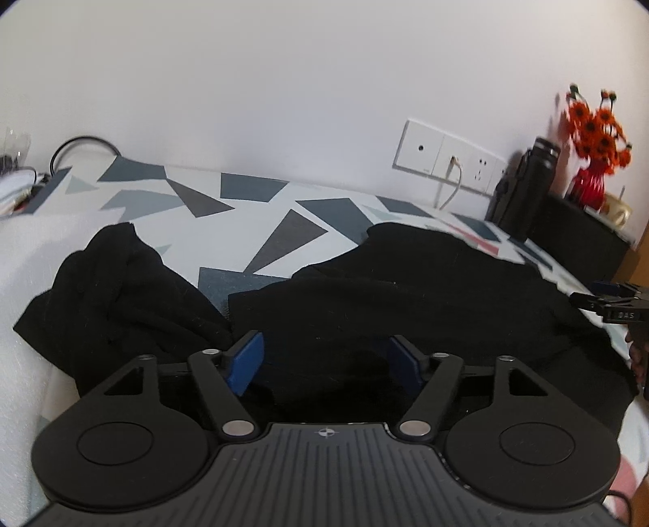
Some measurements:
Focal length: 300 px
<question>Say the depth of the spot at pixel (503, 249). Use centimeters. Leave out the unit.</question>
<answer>44.9</answer>
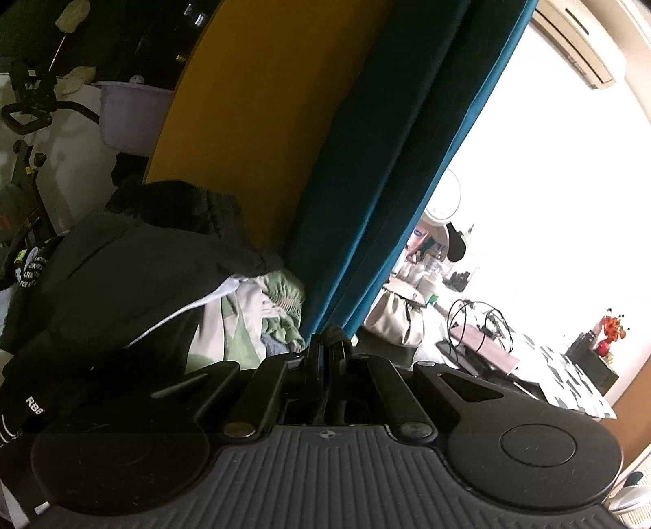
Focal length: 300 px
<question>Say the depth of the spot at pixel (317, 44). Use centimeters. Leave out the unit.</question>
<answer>32.2</answer>
